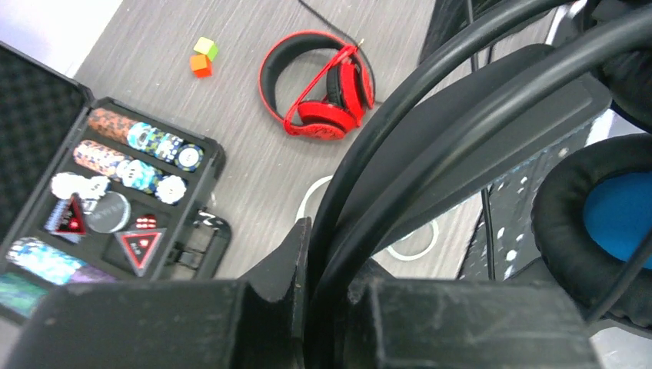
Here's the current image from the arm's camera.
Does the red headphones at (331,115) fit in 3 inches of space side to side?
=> no
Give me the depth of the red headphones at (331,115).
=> 44.5 centimeters from the camera.
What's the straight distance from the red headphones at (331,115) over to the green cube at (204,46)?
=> About 26.2 centimeters.
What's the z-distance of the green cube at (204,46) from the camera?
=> 53.9 centimeters, roughly.
